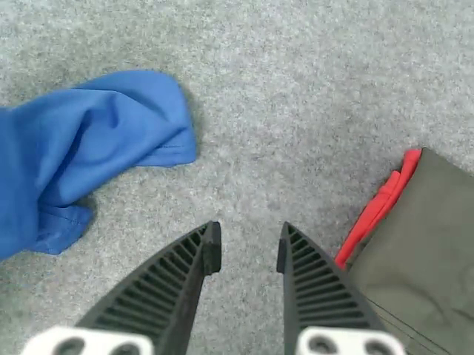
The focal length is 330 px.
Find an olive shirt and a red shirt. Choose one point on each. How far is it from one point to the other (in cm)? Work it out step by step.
Olive shirt: at (429, 251), depth ≈ 29.8 cm
Red shirt: at (374, 214), depth ≈ 31.7 cm
Difference in the image plane ≈ 5.1 cm
Depth difference = 31.7 − 29.8 = 1.9 cm
Distance = √(difference in the image plane² + depth difference²) = √(5.1² + 1.9²) = 5.4 cm
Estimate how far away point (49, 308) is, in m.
0.285
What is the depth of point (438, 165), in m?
0.311
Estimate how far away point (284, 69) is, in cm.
33.9
